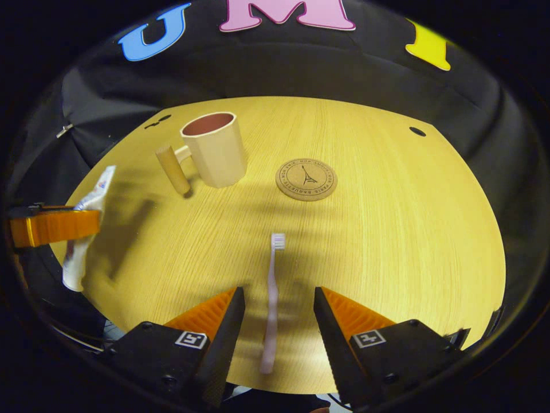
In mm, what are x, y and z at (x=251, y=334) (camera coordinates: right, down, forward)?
(-22, 142, 139)

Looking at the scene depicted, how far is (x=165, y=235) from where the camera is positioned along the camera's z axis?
8.65 inches

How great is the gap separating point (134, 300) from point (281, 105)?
1.993ft

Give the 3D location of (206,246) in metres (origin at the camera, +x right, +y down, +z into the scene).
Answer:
(-0.083, 0.055, 0.205)

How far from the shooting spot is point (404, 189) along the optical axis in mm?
240

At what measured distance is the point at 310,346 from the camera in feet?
0.413

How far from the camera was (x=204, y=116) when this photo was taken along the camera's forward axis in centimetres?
22.0

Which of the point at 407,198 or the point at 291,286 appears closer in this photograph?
the point at 291,286

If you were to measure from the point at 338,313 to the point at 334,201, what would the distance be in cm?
17.0

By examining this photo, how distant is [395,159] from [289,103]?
14.41 inches

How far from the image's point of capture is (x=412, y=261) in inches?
6.58

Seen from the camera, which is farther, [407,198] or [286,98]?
[286,98]

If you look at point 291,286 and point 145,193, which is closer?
point 291,286

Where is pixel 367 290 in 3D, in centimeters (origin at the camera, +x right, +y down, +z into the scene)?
(9.8, 9.9, 15.7)

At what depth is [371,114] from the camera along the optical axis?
0.427m

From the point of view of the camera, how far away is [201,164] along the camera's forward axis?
22.8 centimetres

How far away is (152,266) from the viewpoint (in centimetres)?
18.9

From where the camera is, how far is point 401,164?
277 millimetres

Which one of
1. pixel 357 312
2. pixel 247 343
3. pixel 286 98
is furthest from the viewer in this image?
pixel 286 98

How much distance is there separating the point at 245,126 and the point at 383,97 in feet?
1.514

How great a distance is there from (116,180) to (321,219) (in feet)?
1.534

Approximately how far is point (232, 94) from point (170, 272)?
2.082 feet

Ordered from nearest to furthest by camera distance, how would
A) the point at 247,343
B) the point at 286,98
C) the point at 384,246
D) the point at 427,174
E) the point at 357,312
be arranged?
the point at 357,312, the point at 247,343, the point at 384,246, the point at 427,174, the point at 286,98
